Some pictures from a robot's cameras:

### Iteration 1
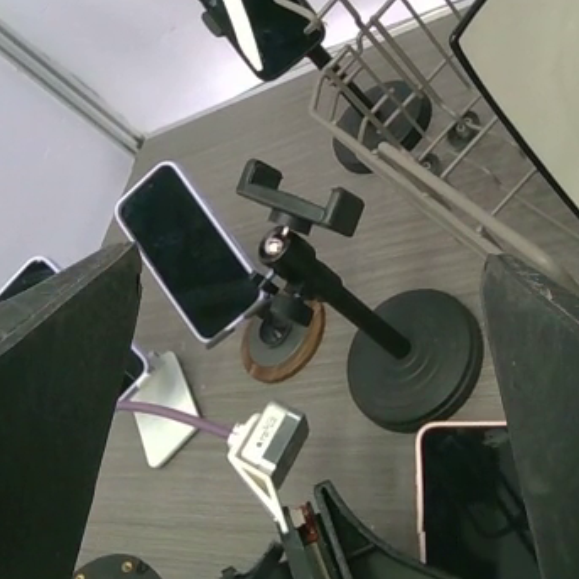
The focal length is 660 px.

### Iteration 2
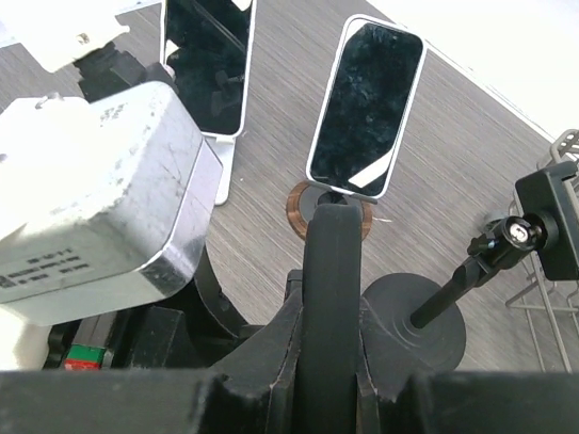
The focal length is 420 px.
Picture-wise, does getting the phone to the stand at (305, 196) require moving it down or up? Down
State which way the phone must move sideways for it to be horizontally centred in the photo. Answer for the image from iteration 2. Left
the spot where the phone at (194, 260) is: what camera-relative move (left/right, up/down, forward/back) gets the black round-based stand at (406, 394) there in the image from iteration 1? Left 16.7 centimetres, then up 8.8 centimetres, then forward 8.0 centimetres
